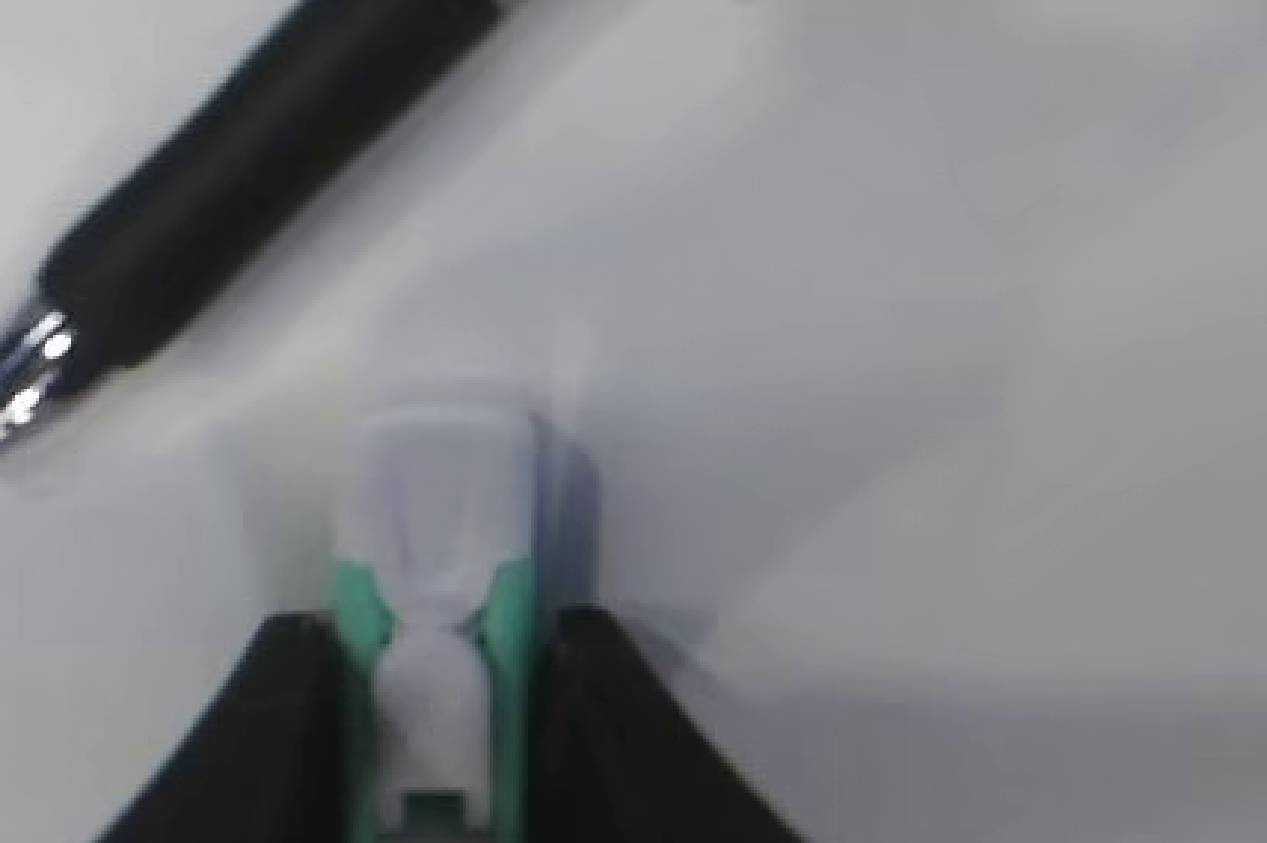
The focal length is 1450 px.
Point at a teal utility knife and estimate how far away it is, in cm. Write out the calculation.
Location: (437, 583)
Opposite edges: (348, 759), (526, 759)
Span in the image = 526 - 348 = 178 px
Physical span: about 1.3 cm
Depth = focal length * physical span / span in the image = 1450 * 1.3 / 178 = 10.6 cm
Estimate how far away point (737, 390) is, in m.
0.118
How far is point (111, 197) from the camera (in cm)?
10.7
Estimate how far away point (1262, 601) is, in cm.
12.1
